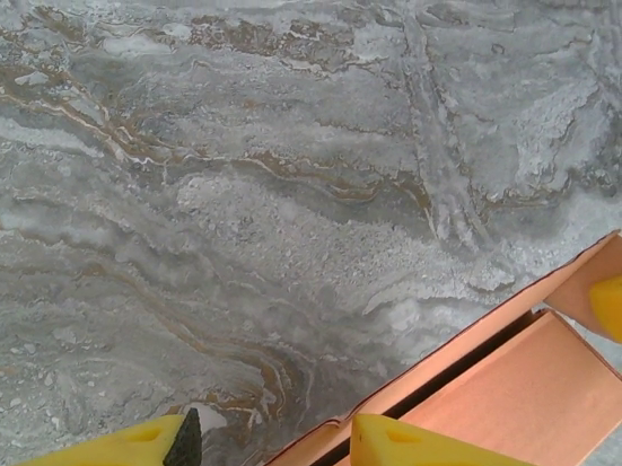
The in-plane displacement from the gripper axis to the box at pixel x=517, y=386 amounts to 80 mm to the right and 24 mm down.
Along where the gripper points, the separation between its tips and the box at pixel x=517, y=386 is 45 mm.
